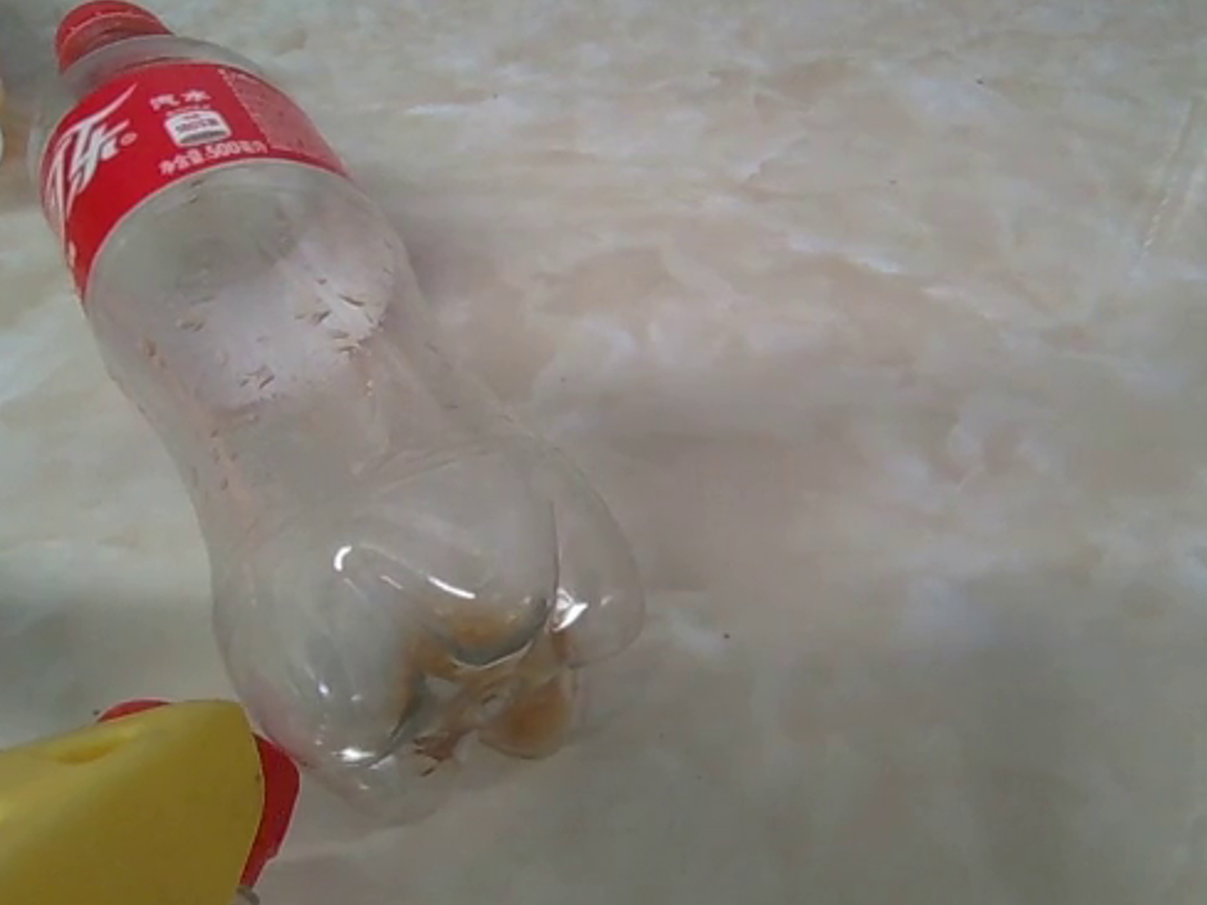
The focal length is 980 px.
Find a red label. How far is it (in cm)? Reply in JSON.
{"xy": [186, 142], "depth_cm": 19.1}
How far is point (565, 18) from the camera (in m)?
0.36
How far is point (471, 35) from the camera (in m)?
0.35
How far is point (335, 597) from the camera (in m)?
0.13
